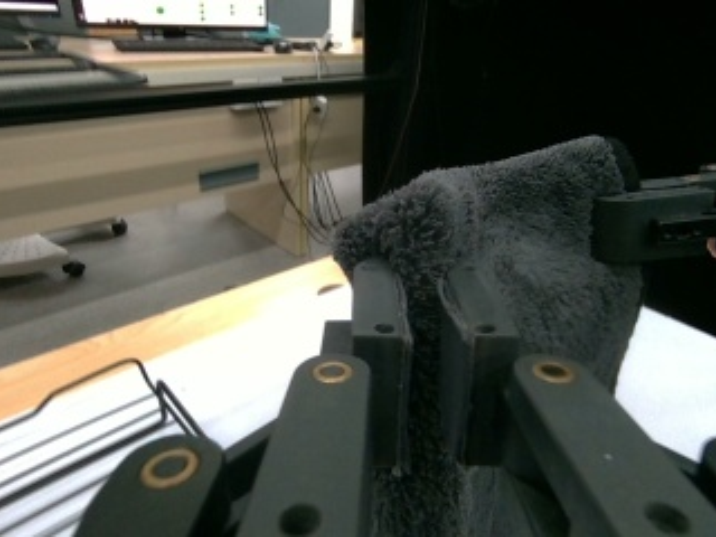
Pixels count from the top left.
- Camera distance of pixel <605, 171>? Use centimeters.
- Maybe 16.5 centimeters.
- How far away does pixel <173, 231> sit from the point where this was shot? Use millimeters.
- Estimated at 2030 millimeters.
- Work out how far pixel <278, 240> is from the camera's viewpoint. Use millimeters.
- 1972 millimeters from the camera.
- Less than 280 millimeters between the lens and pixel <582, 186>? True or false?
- True
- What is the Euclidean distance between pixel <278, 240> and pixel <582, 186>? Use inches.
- Looks like 72.9 inches.
